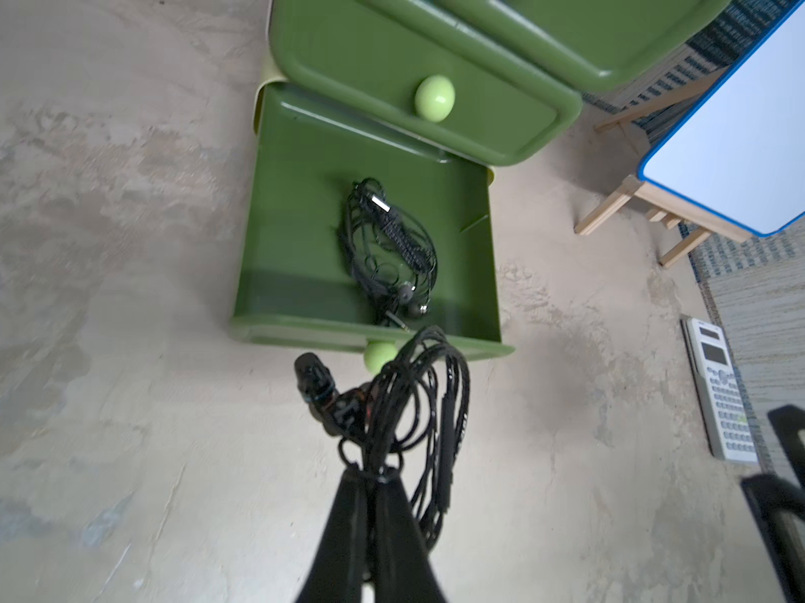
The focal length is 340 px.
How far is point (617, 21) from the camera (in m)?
0.158
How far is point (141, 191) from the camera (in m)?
0.228
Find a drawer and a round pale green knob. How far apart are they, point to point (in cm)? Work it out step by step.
Drawer: pixel (360, 51), depth ≈ 18.0 cm
Round pale green knob: pixel (434, 93), depth ≈ 19.0 cm
Gap across the image ≈ 4.4 cm
Depth gap = 19.0 − 18.0 = 1.0 cm
Total distance = √(gap across the image² + depth gap²) = √(4.4² + 1.0²) = 4.5 cm
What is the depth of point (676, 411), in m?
0.414
